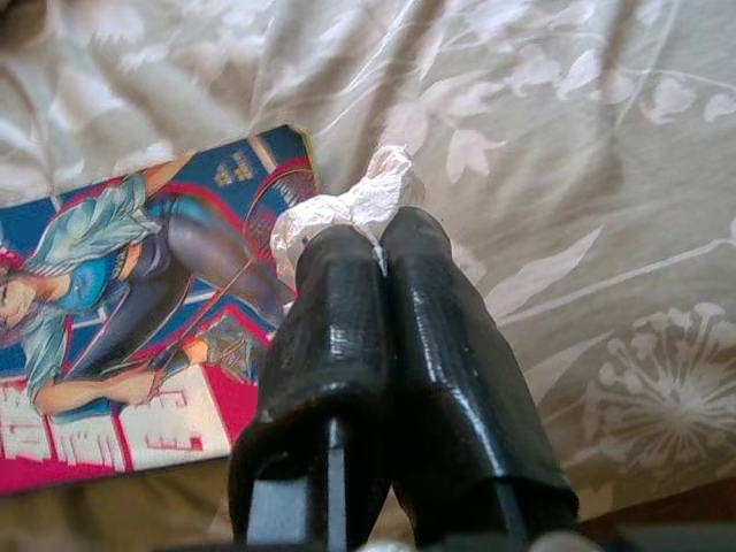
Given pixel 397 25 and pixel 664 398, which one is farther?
pixel 397 25

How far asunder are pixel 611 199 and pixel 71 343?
269mm

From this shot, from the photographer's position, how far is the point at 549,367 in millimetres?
203

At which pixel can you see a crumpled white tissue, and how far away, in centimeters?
[345, 213], 10.6 centimeters

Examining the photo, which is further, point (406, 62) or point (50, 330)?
point (406, 62)

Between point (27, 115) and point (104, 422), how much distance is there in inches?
8.56

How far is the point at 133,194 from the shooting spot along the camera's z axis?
0.793ft

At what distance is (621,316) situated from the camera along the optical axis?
0.206 metres

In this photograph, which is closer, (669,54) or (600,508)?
(600,508)

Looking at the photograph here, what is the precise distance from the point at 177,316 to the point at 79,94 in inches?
7.30

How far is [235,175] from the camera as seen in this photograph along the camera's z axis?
0.761 ft

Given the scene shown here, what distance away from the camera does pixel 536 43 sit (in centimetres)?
26.2

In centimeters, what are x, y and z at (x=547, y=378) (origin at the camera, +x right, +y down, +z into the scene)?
(7.8, 4.8, 20.3)

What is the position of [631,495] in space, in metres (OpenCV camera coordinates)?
(0.116, 0.100, 0.205)

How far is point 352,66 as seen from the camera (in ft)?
0.892

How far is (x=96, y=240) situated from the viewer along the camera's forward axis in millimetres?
238

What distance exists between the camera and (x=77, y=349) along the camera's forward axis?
8.64 inches

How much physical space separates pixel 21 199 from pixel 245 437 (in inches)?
11.13
